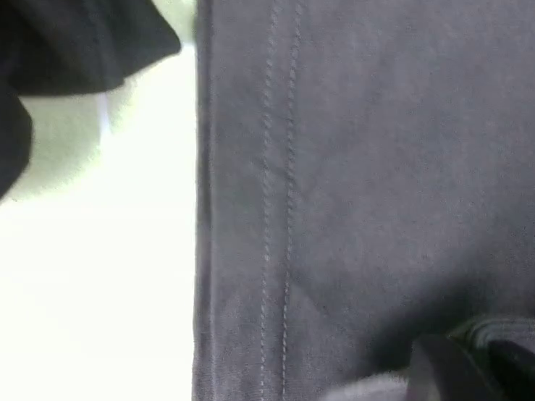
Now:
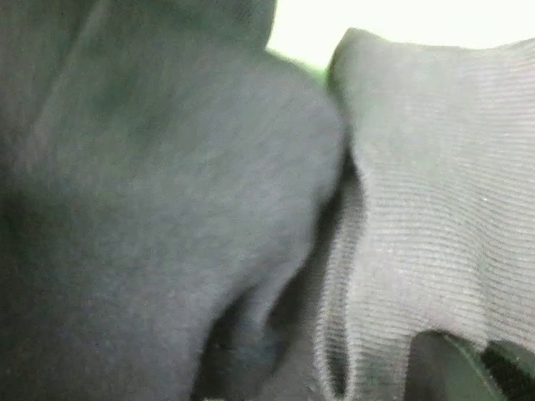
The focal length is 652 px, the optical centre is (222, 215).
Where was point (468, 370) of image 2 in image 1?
on the gripper
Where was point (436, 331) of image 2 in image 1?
moved
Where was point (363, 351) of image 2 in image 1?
out of view
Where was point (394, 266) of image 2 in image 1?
out of view
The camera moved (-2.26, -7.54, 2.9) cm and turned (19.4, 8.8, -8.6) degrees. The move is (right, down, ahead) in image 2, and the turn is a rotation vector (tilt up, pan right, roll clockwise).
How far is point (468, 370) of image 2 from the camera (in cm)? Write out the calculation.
Match in image 1: it moves with the camera, so can't triangulate
Depth by eye ≈ 10.1 cm
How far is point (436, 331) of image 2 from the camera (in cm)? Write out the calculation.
Match in image 1: it moved, so can't triangulate
Depth by eye ≈ 11.7 cm
